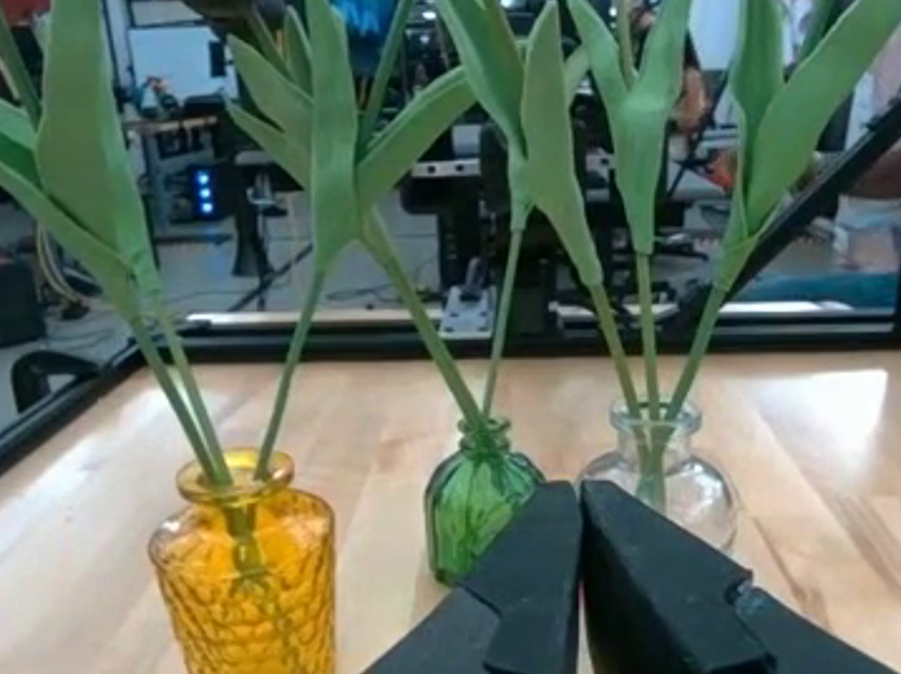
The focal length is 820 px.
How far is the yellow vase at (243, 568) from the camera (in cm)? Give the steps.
True size ≈ 6.9 cm
Opposite edges: (157, 568), (333, 568)
Size in pixels = 333 - 157 = 176 px
Depth = focal length × true size / size in pixels = 820 × 6.9 / 176 = 32.1 cm
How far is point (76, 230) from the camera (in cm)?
23.5
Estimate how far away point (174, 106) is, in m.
5.081
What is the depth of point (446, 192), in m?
0.586
